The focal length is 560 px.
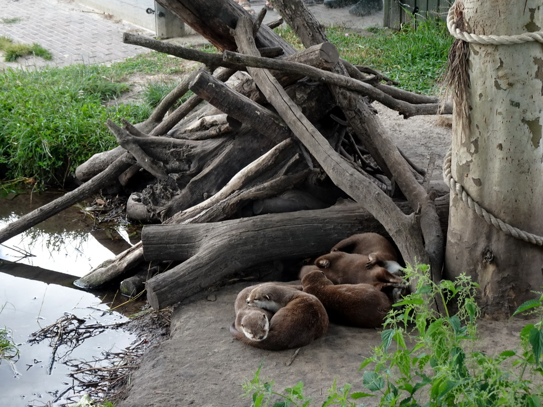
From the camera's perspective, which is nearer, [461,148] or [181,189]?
[461,148]

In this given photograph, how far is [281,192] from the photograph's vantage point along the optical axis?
512 centimetres

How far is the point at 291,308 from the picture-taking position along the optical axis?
12.2 feet

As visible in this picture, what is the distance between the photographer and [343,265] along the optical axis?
431 cm

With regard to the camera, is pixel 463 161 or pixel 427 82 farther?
pixel 427 82

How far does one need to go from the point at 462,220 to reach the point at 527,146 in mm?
660

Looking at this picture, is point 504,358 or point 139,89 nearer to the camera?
point 504,358

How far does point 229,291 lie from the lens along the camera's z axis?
181 inches

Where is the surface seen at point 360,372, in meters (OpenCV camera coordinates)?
(0.53, 1.00, 3.30)

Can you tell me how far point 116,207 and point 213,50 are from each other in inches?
211

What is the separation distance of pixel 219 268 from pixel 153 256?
675 mm

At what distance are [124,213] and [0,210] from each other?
153 centimetres

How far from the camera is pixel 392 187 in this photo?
16.7 feet

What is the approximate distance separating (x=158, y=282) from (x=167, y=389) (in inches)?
46.9

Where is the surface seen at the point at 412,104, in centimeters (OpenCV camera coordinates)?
(128, -90, 509)

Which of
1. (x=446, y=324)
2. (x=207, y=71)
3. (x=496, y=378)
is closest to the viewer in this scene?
(x=496, y=378)

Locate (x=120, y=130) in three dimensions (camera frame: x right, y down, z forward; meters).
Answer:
(-1.54, -0.75, 5.71)

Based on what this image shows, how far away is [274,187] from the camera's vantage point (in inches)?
198

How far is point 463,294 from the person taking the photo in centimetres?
254

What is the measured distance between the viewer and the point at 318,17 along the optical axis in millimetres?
13586

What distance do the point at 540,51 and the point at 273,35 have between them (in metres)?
3.20

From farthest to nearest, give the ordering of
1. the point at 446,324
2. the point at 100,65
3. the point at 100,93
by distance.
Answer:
the point at 100,65 → the point at 100,93 → the point at 446,324

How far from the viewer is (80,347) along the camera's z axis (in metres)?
4.48
